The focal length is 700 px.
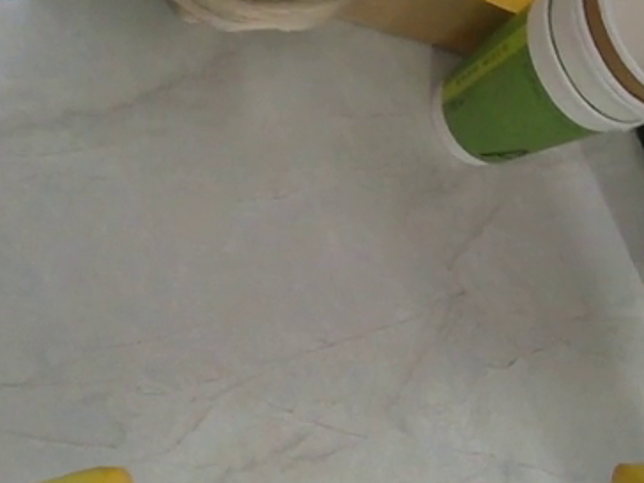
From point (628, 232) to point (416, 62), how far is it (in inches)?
8.15

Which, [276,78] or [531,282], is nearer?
[276,78]

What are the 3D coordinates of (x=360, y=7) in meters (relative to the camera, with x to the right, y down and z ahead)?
(0.022, -0.133, 0.395)

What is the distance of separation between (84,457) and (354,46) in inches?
10.30

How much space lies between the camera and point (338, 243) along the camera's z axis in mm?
374

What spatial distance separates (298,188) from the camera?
368 millimetres

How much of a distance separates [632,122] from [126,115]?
0.802ft

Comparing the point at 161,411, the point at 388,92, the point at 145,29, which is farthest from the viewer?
the point at 388,92

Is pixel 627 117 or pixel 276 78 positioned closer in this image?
pixel 627 117

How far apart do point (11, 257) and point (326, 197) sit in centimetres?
15.7

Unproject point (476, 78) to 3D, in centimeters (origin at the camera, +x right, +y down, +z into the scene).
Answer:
(8.6, -9.0, 38.1)

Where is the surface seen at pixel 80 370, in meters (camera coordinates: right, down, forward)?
(-0.102, 0.055, 0.300)

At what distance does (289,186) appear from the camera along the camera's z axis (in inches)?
14.42

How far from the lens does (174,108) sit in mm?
345

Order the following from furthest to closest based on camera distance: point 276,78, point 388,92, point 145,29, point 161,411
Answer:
point 388,92, point 276,78, point 145,29, point 161,411

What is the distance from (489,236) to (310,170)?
127 mm

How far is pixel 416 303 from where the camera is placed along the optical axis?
0.390 m

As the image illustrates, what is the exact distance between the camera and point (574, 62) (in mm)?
317

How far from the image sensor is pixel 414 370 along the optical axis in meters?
0.380

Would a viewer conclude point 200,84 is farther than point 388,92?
No

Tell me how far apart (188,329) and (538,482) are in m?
0.231

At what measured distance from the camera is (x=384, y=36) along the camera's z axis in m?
0.420

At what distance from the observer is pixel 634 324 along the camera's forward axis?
0.476 meters
